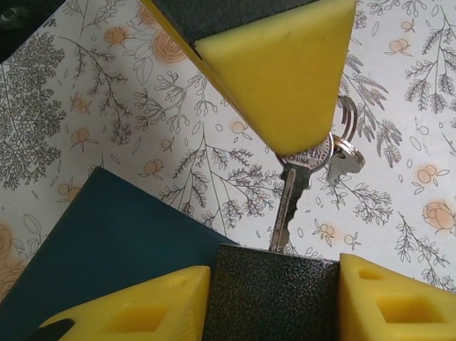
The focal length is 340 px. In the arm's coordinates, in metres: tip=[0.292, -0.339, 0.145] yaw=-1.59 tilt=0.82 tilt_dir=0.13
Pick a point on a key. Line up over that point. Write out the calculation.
Key: at (285, 199)
Where the gripper would land: (268, 277)
Error right in the image ≈ 0.005 m
Error up in the image ≈ 0.022 m
Image right, in the arm's axes = (cos(yaw), sin(yaw)) = (cos(-1.59), sin(-1.59)) = (-0.019, -1.000)
Image up, in the arm's axes = (-sin(yaw), cos(yaw)) = (1.000, -0.019)
Move = error right × image right + error up × image up = 0.005 × (-0.019, -1.000) + 0.022 × (1.000, -0.019) = (0.022, -0.005) m
Goal = tip + move = (0.292, -0.339) + (0.022, -0.005) = (0.314, -0.344) m
Length of the move = √(0.022² + (-0.005)²) = 0.023 m
Lined up before moving (within 0.02 m)? 0.023 ≥ 0.02, so no
